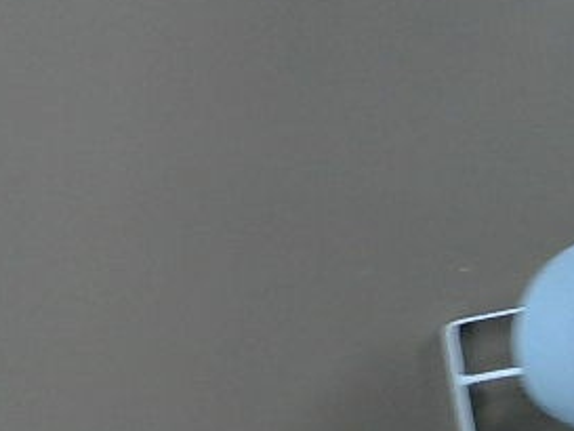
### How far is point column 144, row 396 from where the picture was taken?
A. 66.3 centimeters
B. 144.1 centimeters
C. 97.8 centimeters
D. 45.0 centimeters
D

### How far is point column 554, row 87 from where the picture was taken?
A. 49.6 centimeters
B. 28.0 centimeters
A

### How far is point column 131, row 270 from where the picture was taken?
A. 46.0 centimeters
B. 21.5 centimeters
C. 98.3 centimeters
A

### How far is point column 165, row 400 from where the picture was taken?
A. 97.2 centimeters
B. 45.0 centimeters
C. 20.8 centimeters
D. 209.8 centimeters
B

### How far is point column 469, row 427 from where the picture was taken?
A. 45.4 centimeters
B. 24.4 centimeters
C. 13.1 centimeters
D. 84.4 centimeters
A

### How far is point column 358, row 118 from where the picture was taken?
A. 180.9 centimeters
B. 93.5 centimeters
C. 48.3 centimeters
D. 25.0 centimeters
C

